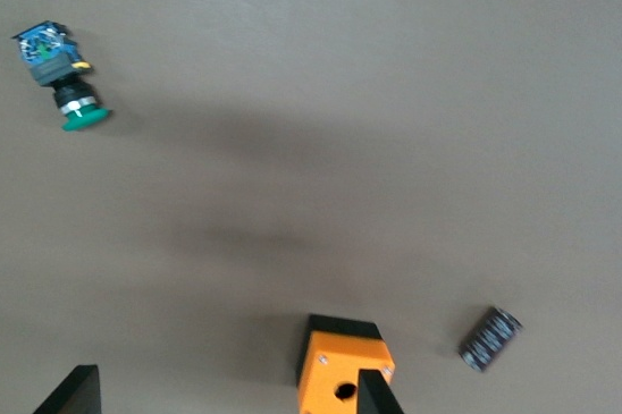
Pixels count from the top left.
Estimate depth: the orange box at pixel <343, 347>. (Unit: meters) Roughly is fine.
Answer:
0.40 m or so.
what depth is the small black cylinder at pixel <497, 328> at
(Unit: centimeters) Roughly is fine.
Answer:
Its depth is about 43 cm.
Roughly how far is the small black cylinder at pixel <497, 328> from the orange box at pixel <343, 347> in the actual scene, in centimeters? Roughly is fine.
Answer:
I'd say 16 cm.
